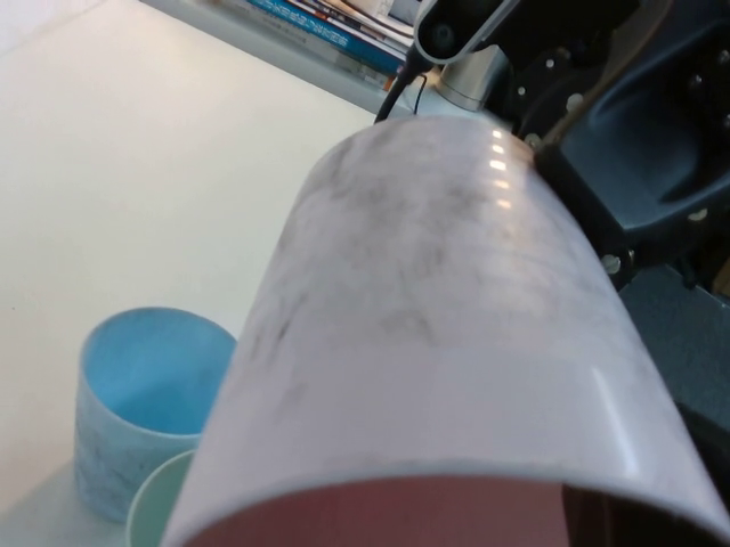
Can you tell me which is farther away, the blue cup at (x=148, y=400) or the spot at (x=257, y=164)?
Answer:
the spot at (x=257, y=164)
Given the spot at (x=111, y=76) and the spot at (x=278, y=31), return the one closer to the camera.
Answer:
the spot at (x=111, y=76)
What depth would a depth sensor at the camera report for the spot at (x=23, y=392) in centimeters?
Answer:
40.5 centimeters
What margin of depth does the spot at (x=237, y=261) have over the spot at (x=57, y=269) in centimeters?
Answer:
9.4 centimeters
